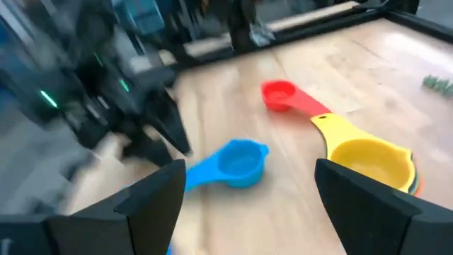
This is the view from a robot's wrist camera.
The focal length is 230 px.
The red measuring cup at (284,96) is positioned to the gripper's right.
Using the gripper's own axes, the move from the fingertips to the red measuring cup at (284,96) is 3.5 inches right, 1.3 inches down and 11.7 inches forward.
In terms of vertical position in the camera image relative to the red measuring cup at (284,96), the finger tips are further down.
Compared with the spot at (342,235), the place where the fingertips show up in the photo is higher.
